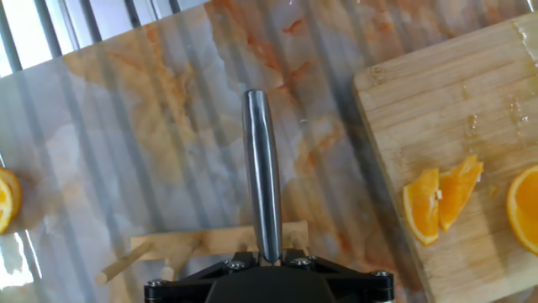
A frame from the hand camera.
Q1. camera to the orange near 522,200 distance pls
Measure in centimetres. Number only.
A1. 33.3

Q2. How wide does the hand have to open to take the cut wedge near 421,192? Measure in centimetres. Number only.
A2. 2.8

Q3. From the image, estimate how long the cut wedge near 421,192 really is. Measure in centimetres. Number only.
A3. 5.7

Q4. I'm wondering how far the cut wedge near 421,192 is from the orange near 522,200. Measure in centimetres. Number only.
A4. 9.3

